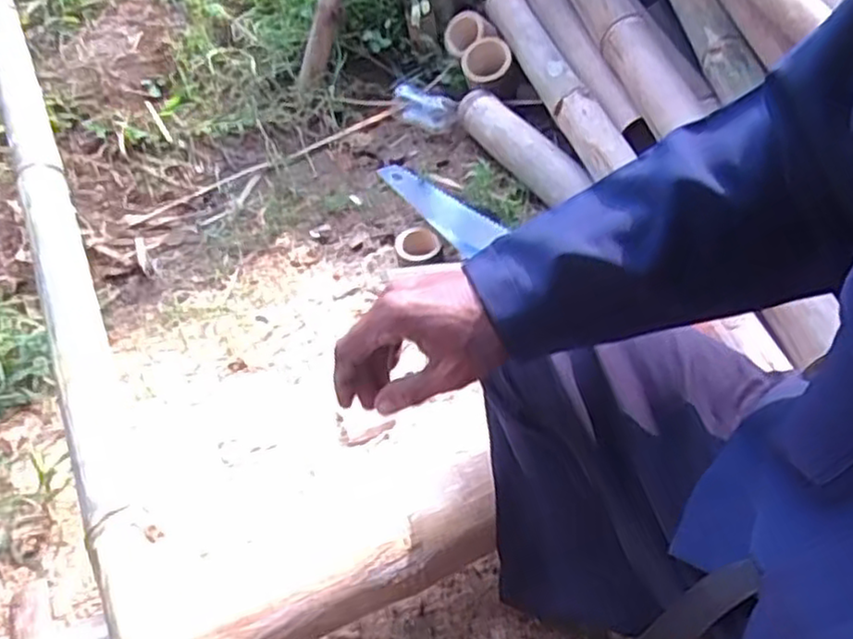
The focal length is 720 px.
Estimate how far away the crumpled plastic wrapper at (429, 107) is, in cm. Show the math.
Opposite edges: (392, 95), (456, 118)
True span: about 11.3 cm
Span in pixels = sqrt((456 - 392)^2 + (118 - 95)^2) = 68 px
Distance from the camera = focal length * true span / span in pixels = 720 * 11.3 / 68 = 119.6 cm
